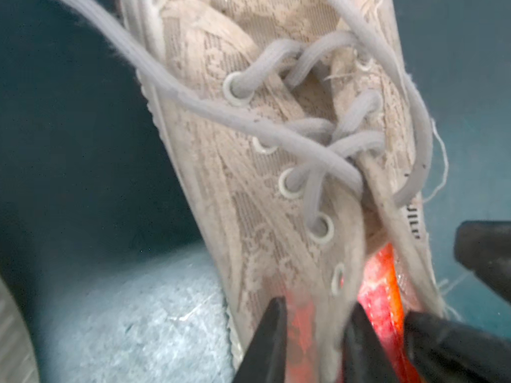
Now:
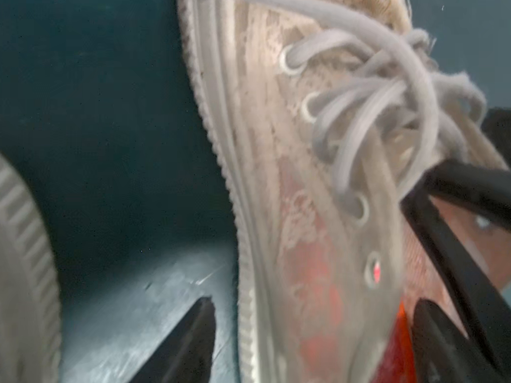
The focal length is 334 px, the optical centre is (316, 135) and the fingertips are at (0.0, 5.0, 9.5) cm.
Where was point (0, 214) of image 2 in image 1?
out of view
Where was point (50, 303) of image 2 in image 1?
[15, 367]
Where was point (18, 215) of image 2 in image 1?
out of view
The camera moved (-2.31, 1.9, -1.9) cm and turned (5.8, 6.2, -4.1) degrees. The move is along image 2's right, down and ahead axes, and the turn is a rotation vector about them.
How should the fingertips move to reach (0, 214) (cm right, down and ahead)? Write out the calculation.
Same point in image 1: out of view, so can't triangulate
Estimated depth ~ 8.8 cm
Right of the camera ~ -8.3 cm
Down from the camera ~ 1.9 cm
From the fingertips = (right, down, depth) - fingertips = (-8.3, 1.9, 8.8) - (0.0, 5.0, 9.5) = (-8.3, -3.1, -0.7) cm
Between the fingers? no
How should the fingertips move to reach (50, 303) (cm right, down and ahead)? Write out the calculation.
Same point in image 1: (15, 367)
Lens distortion: small
Corrected for the turn = (15, 367) rotated by (-5.8, -6.2, 4.1) degrees = (-111, 426)
Parallax in x = -111 - 50 = -161 px
Pixels from centre = -111 - 316 = -427 px
Depth = (focal length * move right - pixels from centre * move ahead) / parallax = (334 * (-2.31) - (-427) * (-1.9)) / (-161) = (-771.54 - 811.3) / (-161) = -1582.84 / (-161) = 9.8 cm
Right of the camera ~ -7.9 cm
Down from the camera ~ 4.6 cm
From the fingertips = (right, down, depth) - fingertips = (-7.9, 4.6, 9.8) - (0.0, 5.0, 9.5) = (-7.9, -0.4, 0.3) cm
Between the fingers? no
